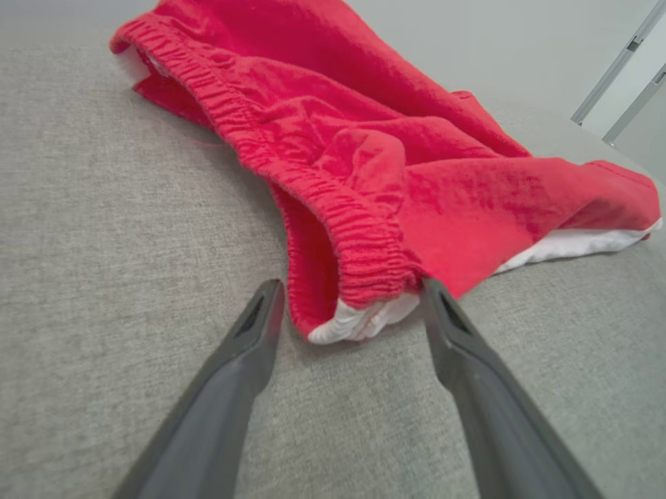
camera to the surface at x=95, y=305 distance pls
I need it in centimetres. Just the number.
10.6

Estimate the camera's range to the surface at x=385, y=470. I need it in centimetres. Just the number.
10.1

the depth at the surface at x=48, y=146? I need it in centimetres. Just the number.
14.1

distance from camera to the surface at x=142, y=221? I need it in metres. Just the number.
0.129

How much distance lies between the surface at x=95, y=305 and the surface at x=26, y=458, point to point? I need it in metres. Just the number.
0.041

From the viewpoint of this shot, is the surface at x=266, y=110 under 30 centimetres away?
Yep.

